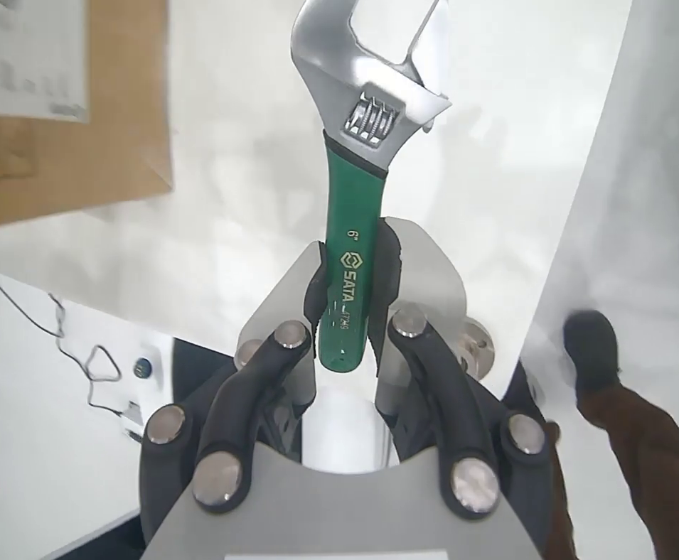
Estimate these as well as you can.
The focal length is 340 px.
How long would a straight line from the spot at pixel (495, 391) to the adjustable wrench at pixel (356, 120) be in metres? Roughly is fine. 0.24
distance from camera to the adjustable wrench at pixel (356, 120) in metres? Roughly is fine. 0.08
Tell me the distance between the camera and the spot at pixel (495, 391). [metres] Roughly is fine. 0.26
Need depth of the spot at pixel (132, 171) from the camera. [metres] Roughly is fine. 0.24
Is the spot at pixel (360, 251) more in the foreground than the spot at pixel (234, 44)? yes
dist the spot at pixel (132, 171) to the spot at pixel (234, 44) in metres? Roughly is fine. 0.12
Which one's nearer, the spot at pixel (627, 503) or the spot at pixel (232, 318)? spot at pixel (232, 318)
